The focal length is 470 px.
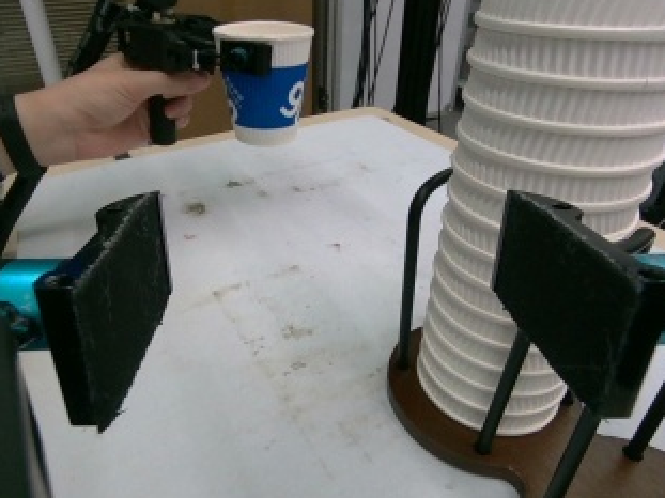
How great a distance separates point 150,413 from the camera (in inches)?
10.28

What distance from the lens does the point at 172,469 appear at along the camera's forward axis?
23.3cm

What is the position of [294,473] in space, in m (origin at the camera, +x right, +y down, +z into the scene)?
(-0.020, 0.115, 0.236)

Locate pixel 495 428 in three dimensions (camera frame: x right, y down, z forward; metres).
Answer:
(0.077, 0.086, 0.228)

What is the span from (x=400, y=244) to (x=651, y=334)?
0.348 m

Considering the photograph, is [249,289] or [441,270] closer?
[441,270]

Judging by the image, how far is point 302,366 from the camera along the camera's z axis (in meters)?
0.297

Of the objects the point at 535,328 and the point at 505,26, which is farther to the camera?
the point at 505,26

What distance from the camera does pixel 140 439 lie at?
24.7cm

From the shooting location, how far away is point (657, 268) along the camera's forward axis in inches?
3.02

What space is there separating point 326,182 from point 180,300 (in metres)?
0.241

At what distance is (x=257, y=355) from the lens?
303 mm

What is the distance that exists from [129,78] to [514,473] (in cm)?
36.5

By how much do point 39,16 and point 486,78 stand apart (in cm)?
206.1

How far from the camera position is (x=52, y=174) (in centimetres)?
53.2

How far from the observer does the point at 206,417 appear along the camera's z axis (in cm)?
26.0

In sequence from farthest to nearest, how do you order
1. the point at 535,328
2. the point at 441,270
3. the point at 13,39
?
1. the point at 13,39
2. the point at 441,270
3. the point at 535,328

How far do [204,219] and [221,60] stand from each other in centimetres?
15.8

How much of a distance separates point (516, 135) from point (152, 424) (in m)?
0.234

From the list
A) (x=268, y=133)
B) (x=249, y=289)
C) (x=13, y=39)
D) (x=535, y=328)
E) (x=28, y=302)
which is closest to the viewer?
(x=28, y=302)

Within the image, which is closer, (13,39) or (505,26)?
(505,26)

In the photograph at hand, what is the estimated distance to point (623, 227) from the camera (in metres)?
0.190

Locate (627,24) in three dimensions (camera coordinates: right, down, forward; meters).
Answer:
(0.088, -0.068, 0.146)
